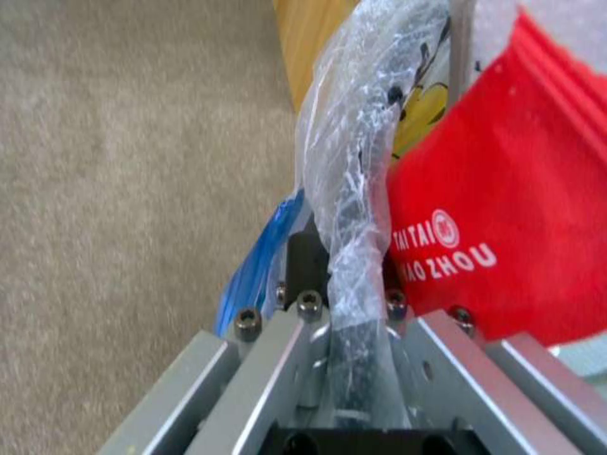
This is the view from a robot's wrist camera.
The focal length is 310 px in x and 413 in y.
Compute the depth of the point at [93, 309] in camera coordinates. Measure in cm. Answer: Roughly 40.0 centimetres from the viewpoint.
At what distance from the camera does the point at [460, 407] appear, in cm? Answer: 7.2 centimetres from the camera.
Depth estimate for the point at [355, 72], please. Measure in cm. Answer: That's 11.9 centimetres.
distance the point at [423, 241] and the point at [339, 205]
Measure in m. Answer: That's roughly 0.029 metres.
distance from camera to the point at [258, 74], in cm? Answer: The depth is 64.6 centimetres.
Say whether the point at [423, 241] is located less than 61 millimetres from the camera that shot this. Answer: No.
